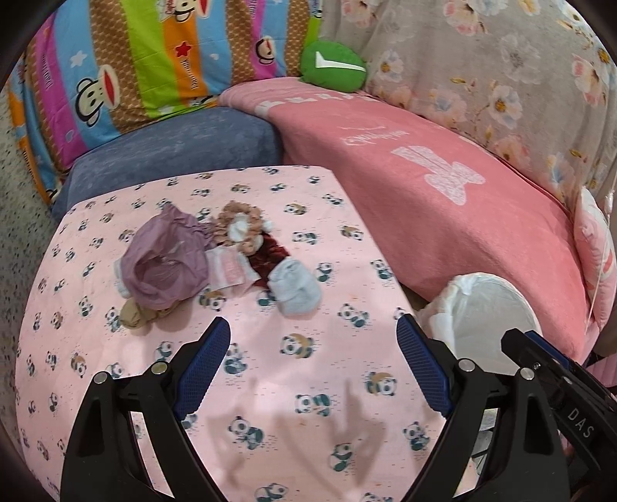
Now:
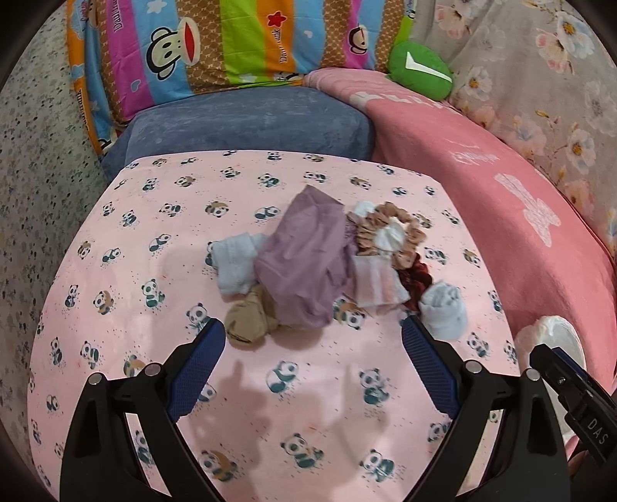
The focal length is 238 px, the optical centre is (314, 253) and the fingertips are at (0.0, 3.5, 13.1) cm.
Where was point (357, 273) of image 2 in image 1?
[209, 264]
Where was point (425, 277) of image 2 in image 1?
[279, 257]
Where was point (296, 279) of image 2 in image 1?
[143, 278]
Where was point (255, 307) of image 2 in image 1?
[133, 300]
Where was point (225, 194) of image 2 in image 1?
[132, 222]
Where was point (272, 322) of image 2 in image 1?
[149, 312]
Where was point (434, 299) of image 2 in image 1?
[275, 275]
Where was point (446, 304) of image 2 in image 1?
[283, 277]
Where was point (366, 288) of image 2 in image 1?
[213, 275]
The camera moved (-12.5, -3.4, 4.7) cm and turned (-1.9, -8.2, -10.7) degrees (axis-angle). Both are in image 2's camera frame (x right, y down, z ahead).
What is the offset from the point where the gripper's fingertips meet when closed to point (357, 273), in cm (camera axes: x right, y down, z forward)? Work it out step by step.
Match in image 1: (209, 264)
Lens distortion: too large to triangulate
Depth ≈ 22.2 cm
Right of the camera ≈ 4.1 cm
Down from the camera ≈ 2.0 cm
From the fingertips = (right, down, depth) − fingertips = (4.1, 2.0, 22.2) − (0.0, 3.5, 13.1) = (4.1, -1.5, 9.1) cm
Between the fingers? no
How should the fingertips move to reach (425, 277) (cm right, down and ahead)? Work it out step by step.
Match in image 1: (279, 257)
Lens distortion: too large to triangulate
Depth ≈ 24.4 cm
Right of the camera ≈ 12.4 cm
Down from the camera ≈ 2.7 cm
From the fingertips = (right, down, depth) − fingertips = (12.4, 2.7, 24.4) − (0.0, 3.5, 13.1) = (12.4, -0.8, 11.3) cm
Between the fingers? no
